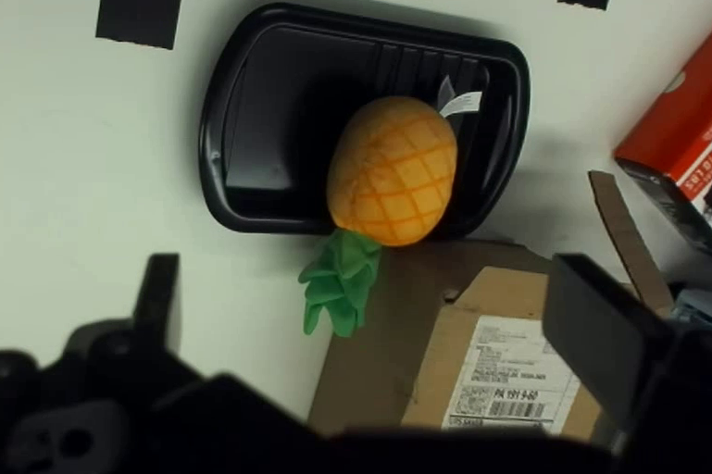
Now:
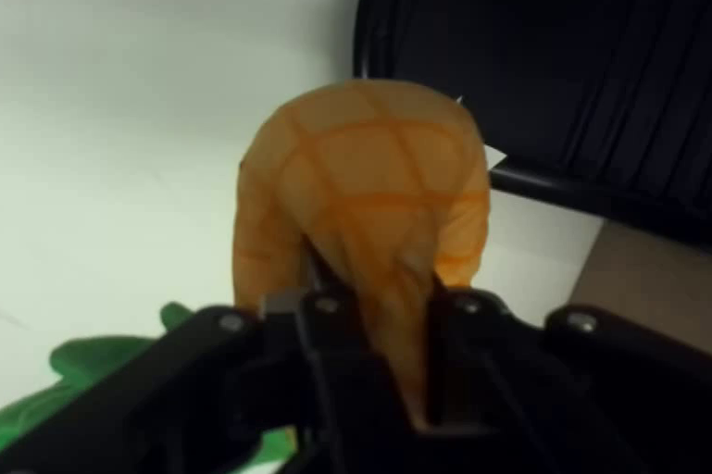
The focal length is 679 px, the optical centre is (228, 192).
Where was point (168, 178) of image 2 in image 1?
[83, 261]
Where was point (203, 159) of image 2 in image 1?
[105, 244]
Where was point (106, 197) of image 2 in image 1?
[40, 283]
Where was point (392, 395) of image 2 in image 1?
on the gripper
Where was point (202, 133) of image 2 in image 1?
[102, 227]
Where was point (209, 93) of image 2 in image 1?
[103, 200]
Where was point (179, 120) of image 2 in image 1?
[84, 222]
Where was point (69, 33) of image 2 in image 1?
out of view
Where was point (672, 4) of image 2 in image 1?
[396, 90]
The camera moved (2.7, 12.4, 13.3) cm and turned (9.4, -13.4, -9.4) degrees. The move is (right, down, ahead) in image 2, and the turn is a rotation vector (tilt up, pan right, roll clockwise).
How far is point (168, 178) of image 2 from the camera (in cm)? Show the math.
Same point in image 1: (83, 261)
Lens distortion: small
Without the rotation = (83, 261) rotated by (-9.4, 13.4, 9.4) degrees = (223, 361)
Shift in y = 361 - 178 = 183 px
Pixels from centre = 361 - 192 = 169 px
Depth = (focal length · move down - pixels from centre · move ahead) / shift = (679 · 12.4 - 169 · 13.3) / 183 = (8419.6 - 2247.7) / 183 = 6171.9 / 183 = 33.7 cm
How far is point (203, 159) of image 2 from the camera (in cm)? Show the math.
Same point in image 1: (105, 244)
Lens distortion: small
Without the rotation = (105, 244) rotated by (-9.4, 13.4, 9.4) degrees = (248, 349)
Shift in y = 349 - 159 = 190 px
Pixels from centre = 349 - 192 = 157 px
Depth = (focal length · move down - pixels from centre · move ahead) / shift = (679 · 12.4 - 157 · 13.3) / 190 = (8419.6 - 2088.1) / 190 = 6331.5 / 190 = 33.3 cm
